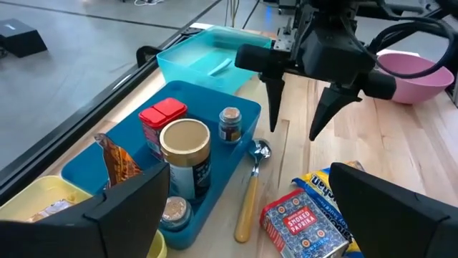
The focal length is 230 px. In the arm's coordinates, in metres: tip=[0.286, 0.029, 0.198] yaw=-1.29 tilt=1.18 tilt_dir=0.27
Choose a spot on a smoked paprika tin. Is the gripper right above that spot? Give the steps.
Smoked paprika tin: pixel (304, 235)
Spot straight below the gripper: below the image
Offset right in the image ~ 0.078 m
Offset up in the image ~ 0.045 m
Image right, in the arm's axes = (cos(yaw), sin(yaw)) = (cos(-1.29), sin(-1.29)) = (0.277, -0.961)
Image up, in the arm's axes = (-sin(yaw), cos(yaw)) = (0.961, 0.277)
Move = offset right * image right + offset up * image up = 0.078 * (0.277, -0.961) + 0.045 * (0.961, 0.277) = (0.065, -0.062) m
Goal = tip + move = (0.286, 0.029) + (0.065, -0.062) = (0.351, -0.033) m
Distance to move = sqrt(0.065**2 + (-0.062)**2) = 0.090 m
Lined up (within 0.02 m)? 0.090 >= 0.02, so no
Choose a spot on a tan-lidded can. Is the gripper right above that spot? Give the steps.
Tan-lidded can: pixel (184, 135)
Spot straight below the gripper: below the image
Offset right in the image ~ -0.062 m
Offset up in the image ~ 0.134 m
Image right, in the arm's axes = (cos(yaw), sin(yaw)) = (cos(-1.29), sin(-1.29)) = (0.277, -0.961)
Image up, in the arm's axes = (-sin(yaw), cos(yaw)) = (0.961, 0.277)
Move = offset right * image right + offset up * image up = -0.062 * (0.277, -0.961) + 0.134 * (0.961, 0.277) = (0.112, 0.097) m
Goal = tip + move = (0.286, 0.029) + (0.112, 0.097) = (0.398, 0.126) m
Distance to move = sqrt(0.112**2 + 0.097**2) = 0.148 m
Lined up (within 0.02 m)? 0.148 >= 0.02, so no
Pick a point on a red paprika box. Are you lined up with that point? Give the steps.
Red paprika box: pixel (167, 110)
Spot straight below the gripper: below the image
Offset right in the image ~ -0.102 m
Offset up in the image ~ 0.212 m
Image right, in the arm's axes = (cos(yaw), sin(yaw)) = (cos(-1.29), sin(-1.29)) = (0.277, -0.961)
Image up, in the arm's axes = (-sin(yaw), cos(yaw)) = (0.961, 0.277)
Move = offset right * image right + offset up * image up = -0.102 * (0.277, -0.961) + 0.212 * (0.961, 0.277) = (0.175, 0.157) m
Goal = tip + move = (0.286, 0.029) + (0.175, 0.157) = (0.461, 0.186) m
Distance to move = sqrt(0.175**2 + 0.157**2) = 0.235 m
Lined up (within 0.02 m)? 0.235 >= 0.02, so no
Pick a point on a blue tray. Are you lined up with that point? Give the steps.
Blue tray: pixel (84, 170)
Spot straight below the gripper: below the image
Offset right in the image ~ -0.209 m
Offset up in the image ~ 0.130 m
Image right, in the arm's axes = (cos(yaw), sin(yaw)) = (cos(-1.29), sin(-1.29)) = (0.277, -0.961)
Image up, in the arm's axes = (-sin(yaw), cos(yaw)) = (0.961, 0.277)
Move = offset right * image right + offset up * image up = -0.209 * (0.277, -0.961) + 0.130 * (0.961, 0.277) = (0.067, 0.237) m
Goal = tip + move = (0.286, 0.029) + (0.067, 0.237) = (0.353, 0.266) m
Distance to move = sqrt(0.067**2 + 0.237**2) = 0.246 m
Lined up (within 0.02 m)? 0.246 >= 0.02, so no
